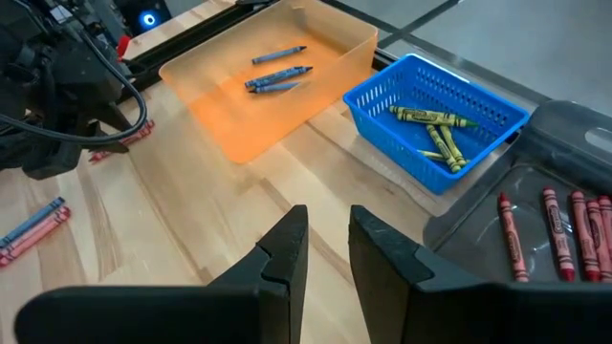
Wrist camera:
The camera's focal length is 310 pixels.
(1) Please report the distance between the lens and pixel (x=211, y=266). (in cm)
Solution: 31.8 centimetres
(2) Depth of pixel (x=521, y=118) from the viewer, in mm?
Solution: 298 millimetres
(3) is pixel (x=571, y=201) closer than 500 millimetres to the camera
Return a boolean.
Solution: true
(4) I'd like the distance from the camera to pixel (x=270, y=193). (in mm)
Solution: 358 millimetres
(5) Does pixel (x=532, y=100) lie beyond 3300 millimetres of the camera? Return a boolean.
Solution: false
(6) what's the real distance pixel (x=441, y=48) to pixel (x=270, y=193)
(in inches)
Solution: 69.5 inches
